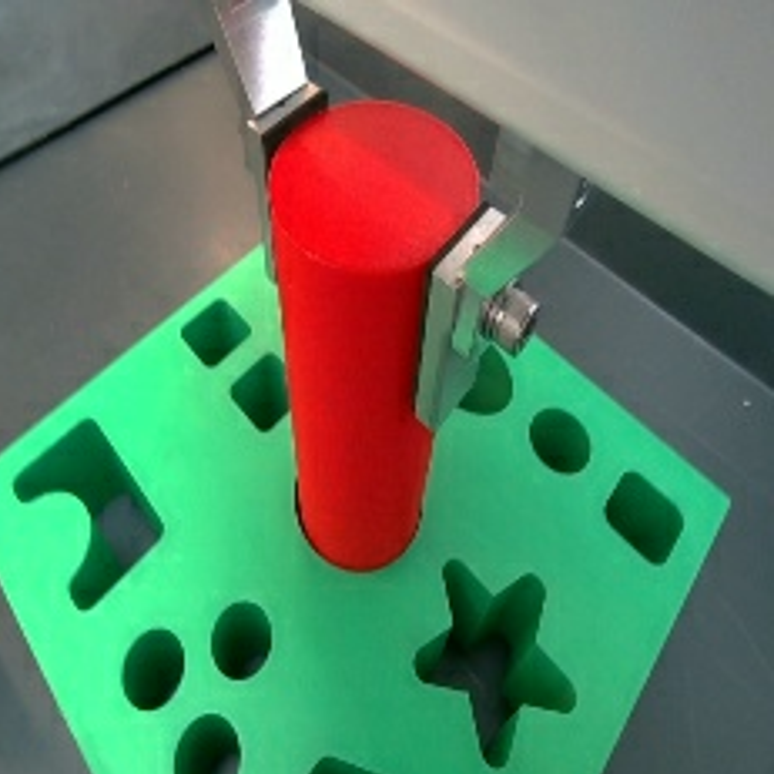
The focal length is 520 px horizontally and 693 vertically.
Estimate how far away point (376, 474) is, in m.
0.158
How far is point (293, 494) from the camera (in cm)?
21.3
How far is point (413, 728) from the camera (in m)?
0.174
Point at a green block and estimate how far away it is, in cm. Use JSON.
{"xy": [303, 681], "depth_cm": 18.1}
